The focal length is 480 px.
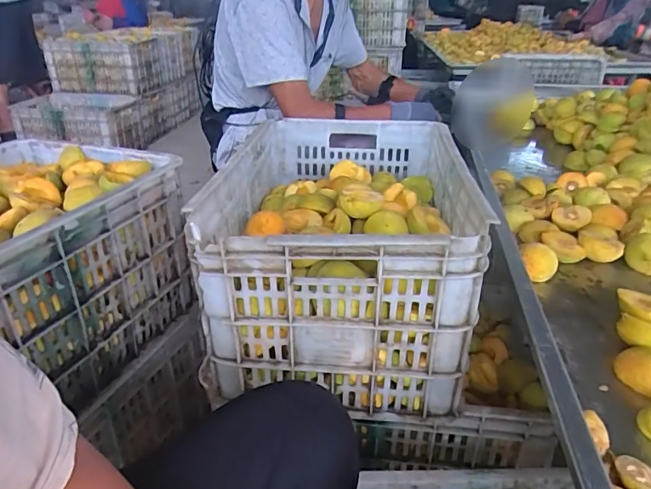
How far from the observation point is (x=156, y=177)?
2.357 ft

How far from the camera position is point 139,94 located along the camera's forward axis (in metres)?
2.616

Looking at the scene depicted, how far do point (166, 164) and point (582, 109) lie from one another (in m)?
1.261

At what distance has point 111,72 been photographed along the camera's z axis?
8.224ft

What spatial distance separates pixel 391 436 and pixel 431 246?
36.2 centimetres

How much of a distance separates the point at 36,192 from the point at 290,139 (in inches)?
19.31

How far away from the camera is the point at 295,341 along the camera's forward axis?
0.613 metres

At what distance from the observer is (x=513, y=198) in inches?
38.24

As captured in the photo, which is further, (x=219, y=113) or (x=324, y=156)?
(x=219, y=113)

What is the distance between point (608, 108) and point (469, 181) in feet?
2.811

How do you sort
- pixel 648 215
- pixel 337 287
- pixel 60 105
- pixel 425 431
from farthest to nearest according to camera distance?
pixel 60 105, pixel 648 215, pixel 425 431, pixel 337 287

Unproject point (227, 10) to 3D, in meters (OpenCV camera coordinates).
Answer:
(-0.223, -0.532, 1.104)

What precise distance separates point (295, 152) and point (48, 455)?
0.822m

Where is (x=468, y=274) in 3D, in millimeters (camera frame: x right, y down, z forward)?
(160, 34, 545)

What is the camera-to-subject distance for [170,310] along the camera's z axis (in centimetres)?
83.1

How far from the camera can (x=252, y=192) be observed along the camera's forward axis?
0.861 meters

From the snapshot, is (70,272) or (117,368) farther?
(117,368)

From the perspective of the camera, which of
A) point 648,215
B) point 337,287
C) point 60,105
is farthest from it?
point 60,105

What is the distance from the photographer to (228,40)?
3.764 ft

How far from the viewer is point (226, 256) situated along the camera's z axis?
0.533 m

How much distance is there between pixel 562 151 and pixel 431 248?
1066 millimetres

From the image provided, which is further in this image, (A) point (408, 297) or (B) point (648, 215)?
(B) point (648, 215)

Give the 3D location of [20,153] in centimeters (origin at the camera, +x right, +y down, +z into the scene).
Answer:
(-54.3, -16.1, 85.9)
